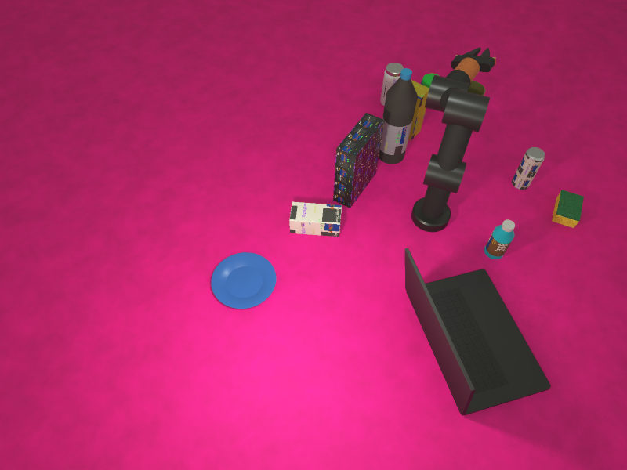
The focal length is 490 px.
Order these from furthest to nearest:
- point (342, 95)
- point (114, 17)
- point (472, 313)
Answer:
1. point (114, 17)
2. point (342, 95)
3. point (472, 313)

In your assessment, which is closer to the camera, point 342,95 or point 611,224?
point 611,224

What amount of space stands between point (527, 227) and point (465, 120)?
1.481ft

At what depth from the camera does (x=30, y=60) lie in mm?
1839

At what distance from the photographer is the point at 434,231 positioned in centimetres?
139.3

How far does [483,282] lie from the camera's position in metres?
1.294

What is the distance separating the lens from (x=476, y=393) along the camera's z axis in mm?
1124

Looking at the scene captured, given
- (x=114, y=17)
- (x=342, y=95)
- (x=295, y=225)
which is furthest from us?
(x=114, y=17)

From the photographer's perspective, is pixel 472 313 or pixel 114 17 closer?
pixel 472 313

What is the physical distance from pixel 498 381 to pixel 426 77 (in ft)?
3.285

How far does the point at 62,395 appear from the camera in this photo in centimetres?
112.5

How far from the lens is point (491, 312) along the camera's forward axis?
1.242 meters

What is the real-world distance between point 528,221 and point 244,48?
3.976 ft

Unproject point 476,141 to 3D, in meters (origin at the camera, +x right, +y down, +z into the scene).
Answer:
(0.535, -0.307, 1.614)

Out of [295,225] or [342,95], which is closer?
[295,225]

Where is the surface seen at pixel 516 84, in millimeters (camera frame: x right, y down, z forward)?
(736, -543, 1784)

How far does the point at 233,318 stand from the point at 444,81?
790 millimetres

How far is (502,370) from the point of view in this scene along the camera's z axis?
1.156 metres

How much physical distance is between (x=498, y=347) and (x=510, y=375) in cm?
7.0

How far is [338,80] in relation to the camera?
179.0 cm

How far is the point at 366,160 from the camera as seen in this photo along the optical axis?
4.488 feet

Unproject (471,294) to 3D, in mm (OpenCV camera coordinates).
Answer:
(408, 153, 1273)

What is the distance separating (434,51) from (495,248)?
0.946 m
